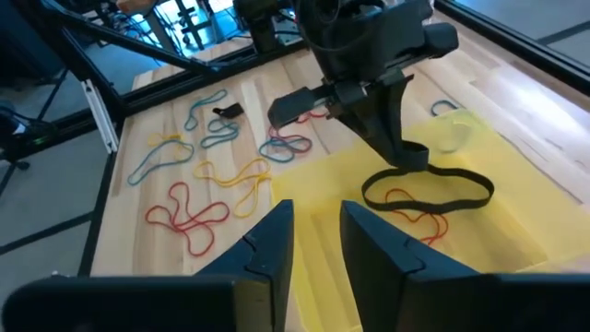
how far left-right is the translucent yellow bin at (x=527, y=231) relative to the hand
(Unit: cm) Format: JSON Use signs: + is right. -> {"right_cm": 23.0}
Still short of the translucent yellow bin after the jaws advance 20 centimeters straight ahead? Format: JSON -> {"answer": false}
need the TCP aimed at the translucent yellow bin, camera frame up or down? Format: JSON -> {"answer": "down"}
